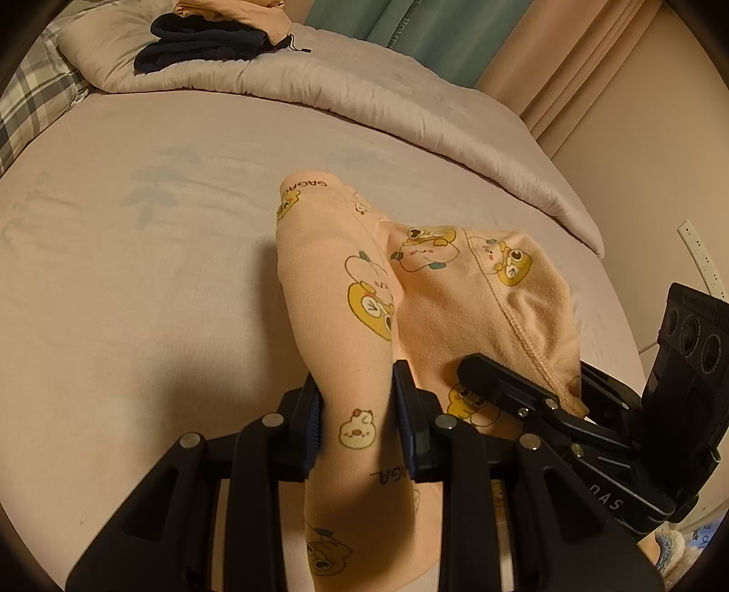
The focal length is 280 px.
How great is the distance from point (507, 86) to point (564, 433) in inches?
60.54

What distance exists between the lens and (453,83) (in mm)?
991

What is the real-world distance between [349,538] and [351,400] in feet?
0.179

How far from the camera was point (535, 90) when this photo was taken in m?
0.937

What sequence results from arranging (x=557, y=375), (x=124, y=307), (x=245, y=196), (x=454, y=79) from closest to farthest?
1. (x=557, y=375)
2. (x=124, y=307)
3. (x=245, y=196)
4. (x=454, y=79)

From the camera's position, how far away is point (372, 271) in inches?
5.13

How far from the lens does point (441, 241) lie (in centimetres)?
15.8

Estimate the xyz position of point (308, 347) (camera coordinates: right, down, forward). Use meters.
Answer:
(-0.021, 0.018, 0.101)

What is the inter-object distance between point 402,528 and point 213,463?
0.069 metres

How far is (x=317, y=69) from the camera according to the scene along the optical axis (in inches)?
15.16

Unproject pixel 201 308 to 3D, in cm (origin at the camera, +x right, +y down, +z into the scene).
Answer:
(-12.6, 0.7, 19.0)

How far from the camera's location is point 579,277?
1.795ft

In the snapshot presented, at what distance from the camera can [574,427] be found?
0.079 metres

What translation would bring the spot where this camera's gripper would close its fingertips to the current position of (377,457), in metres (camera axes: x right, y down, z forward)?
(0.004, 0.019, -0.046)

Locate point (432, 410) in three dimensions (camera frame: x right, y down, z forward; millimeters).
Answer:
(22, 36, 84)

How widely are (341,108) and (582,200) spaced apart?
54.68 inches

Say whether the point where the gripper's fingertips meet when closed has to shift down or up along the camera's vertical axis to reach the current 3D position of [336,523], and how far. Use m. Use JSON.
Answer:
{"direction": "down", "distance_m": 0.045}

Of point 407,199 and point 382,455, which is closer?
point 382,455

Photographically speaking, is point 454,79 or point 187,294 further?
point 454,79

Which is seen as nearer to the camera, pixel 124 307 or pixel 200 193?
pixel 124 307

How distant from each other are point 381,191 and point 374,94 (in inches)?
9.61

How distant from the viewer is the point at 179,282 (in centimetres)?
19.2

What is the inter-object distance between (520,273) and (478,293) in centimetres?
3.5

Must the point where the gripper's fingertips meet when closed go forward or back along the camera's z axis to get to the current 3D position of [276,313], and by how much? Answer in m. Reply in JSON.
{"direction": "forward", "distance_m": 0.085}

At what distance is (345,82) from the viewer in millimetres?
407

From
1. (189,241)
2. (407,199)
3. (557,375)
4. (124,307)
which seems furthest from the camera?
(407,199)

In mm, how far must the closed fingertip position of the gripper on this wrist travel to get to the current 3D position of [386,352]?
27
